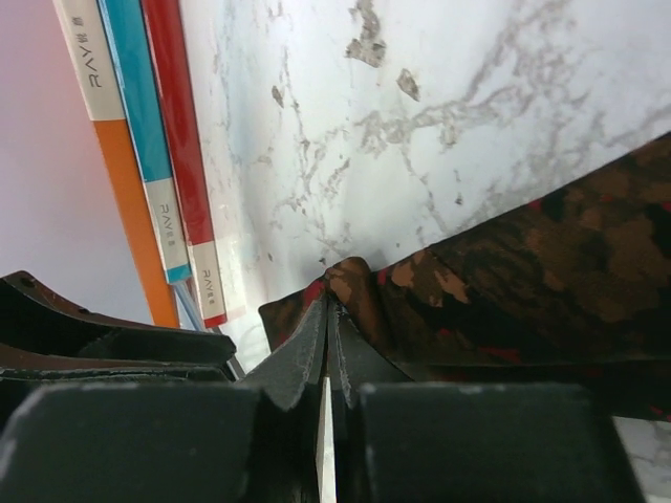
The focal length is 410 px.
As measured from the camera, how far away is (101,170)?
487mm

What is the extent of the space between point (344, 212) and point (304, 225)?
3.6cm

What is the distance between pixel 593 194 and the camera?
0.235 feet

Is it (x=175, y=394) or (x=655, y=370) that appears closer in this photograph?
(x=175, y=394)

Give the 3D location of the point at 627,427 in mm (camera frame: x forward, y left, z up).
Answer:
(83, -60, -36)

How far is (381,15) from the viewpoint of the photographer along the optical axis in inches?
4.26

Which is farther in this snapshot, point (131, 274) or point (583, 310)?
point (131, 274)

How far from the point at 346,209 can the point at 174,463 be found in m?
0.126

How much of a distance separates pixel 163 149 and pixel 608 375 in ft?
0.929

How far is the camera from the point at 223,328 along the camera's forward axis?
411 millimetres

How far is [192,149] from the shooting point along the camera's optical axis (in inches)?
11.37

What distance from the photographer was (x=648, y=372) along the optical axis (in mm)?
72

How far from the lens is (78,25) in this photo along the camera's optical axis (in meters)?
0.226

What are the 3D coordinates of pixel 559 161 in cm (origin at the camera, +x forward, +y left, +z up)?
(8.0, -4.4, 1.8)

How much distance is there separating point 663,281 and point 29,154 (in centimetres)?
54.6

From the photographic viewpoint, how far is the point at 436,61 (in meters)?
0.097

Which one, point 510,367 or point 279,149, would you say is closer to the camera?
point 510,367
